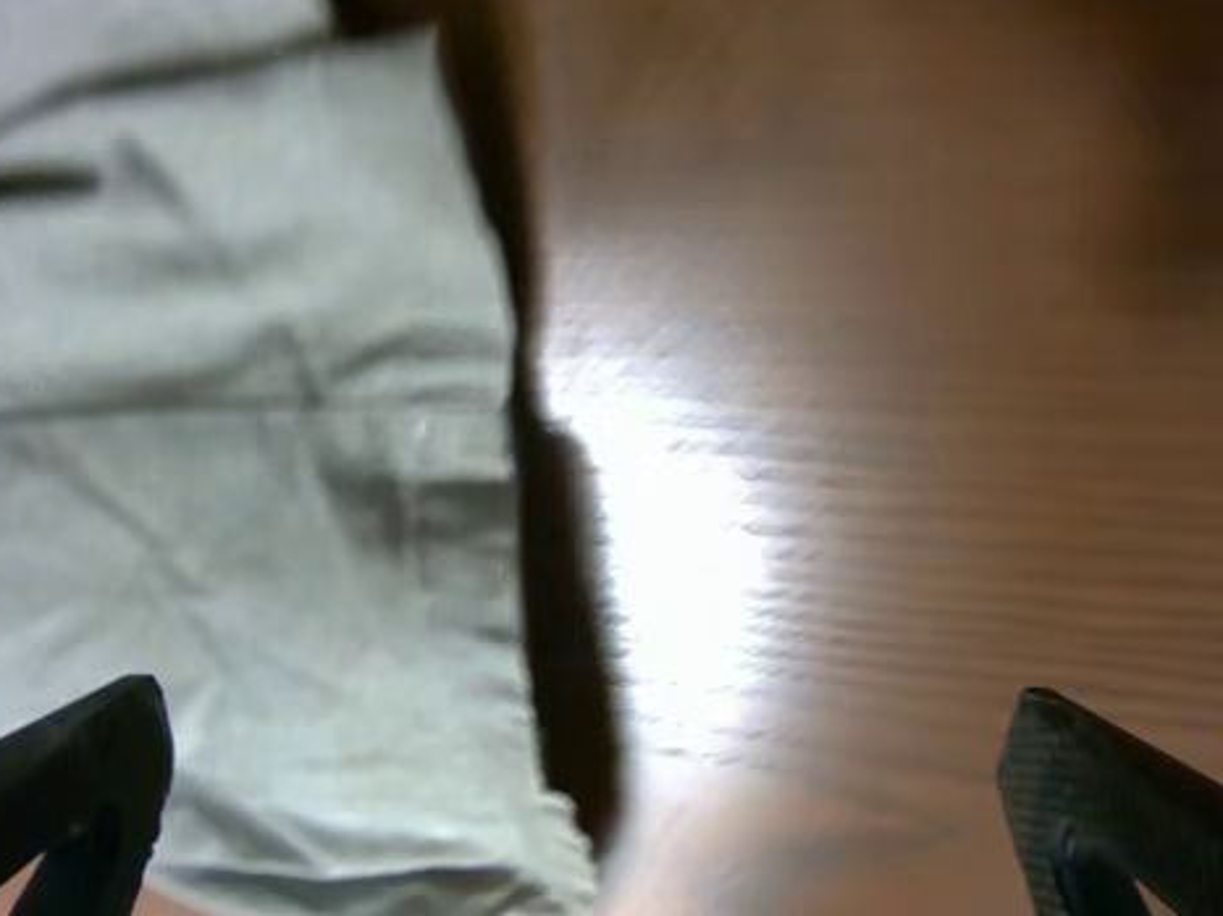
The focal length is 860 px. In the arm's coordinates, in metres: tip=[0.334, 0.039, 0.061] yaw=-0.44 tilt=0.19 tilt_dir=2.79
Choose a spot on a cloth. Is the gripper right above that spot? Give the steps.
Cloth: at (135, 444)
Where the gripper would land: (664, 454)
Error right in the image ≈ -0.120 m
Error up in the image ≈ -0.011 m
Image right, in the arm's axes = (cos(yaw), sin(yaw)) = (cos(-0.44), sin(-0.44)) = (0.905, -0.426)
Image up, in the arm's axes = (-sin(yaw), cos(yaw)) = (0.426, 0.905)
Move = error right × image right + error up × image up = -0.120 × (0.905, -0.426) + (-0.011) × (0.426, 0.905) = (-0.113, 0.041) m
New position = tip + move = (0.334, 0.039) + (-0.113, 0.041) = (0.221, 0.080) m
Length of the move = √((-0.113)² + 0.041²) = 0.120 m
Lined up (within 0.02 m)? 0.120 ≥ 0.02, so no
